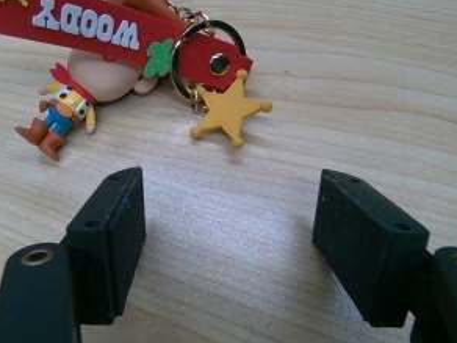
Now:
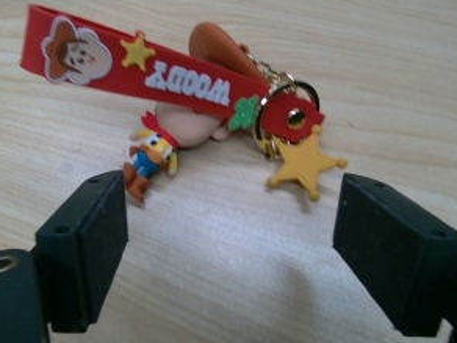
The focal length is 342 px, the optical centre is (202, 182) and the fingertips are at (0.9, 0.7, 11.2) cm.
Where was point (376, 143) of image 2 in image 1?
[313, 90]
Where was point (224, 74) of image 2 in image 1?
[129, 14]
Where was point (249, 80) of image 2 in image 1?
[161, 22]
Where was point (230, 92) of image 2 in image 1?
[140, 35]
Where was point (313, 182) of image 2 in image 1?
[237, 129]
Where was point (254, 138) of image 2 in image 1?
[174, 87]
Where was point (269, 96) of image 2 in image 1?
[183, 37]
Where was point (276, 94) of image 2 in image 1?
[190, 35]
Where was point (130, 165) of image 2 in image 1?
[41, 121]
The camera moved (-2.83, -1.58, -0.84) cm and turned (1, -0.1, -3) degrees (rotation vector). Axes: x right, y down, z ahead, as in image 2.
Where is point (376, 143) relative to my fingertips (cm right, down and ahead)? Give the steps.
Match in image 1: (313, 90)
Lens distortion: small
Corrected for the turn = (313, 90) rotated by (-1, 0.1, 3) degrees = (318, 102)
Parallax in x = 318 - 376 = -58 px
Pixels from centre = 318 - 202 = 116 px
Depth = (focal length × move right - pixels from centre × move ahead) / parallax = (342 × (-2.83) - 116 × (-0.84)) / (-58) = (-967.86 - (-97.44)) / (-58) = -870.42 / (-58) = 15.0 cm
Right of the camera = (x - centre x) × depth / focal length = (376 - 202) × 15.0 / 342 = 7.6 cm
Down from the camera = (y - centre y) × depth / focal length = (143 - 182) × 15.0 / 342 = -1.7 cm
From the fingertips = (right, down, depth) - fingertips = (7.6, -1.7, 15.0) - (0.9, 0.7, 11.2) = (6.7, -2.4, 3.8) cm
If I closed now, would that point be between the fingertips? no
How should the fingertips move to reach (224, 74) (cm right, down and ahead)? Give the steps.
Match in image 1: (129, 14)
Lens distortion: small
Corrected for the turn = (129, 14) rotated by (-1, 0.1, 3) degrees = (139, 18)
Parallax in x = 139 - 224 = -85 px
Pixels from centre = 139 - 202 = -63 px
Depth = (focal length × move right - pixels from centre × move ahead) / parallax = (342 × (-2.83) - (-63) × (-0.84)) / (-85) = (-967.86 - 52.92) / (-85) = -1020.78 / (-85) = 12.0 cm
Right of the camera = (x - centre x) × depth / focal length = (224 - 202) × 12.0 / 342 = 0.8 cm
Down from the camera = (y - centre y) × depth / focal length = (74 - 182) × 12.0 / 342 = -3.8 cm
From the fingertips = (right, down, depth) - fingertips = (0.8, -3.8, 12.0) - (0.9, 0.7, 11.2) = (-0.1, -4.5, 0.8) cm
If I closed now, would that point be between the fingertips? no
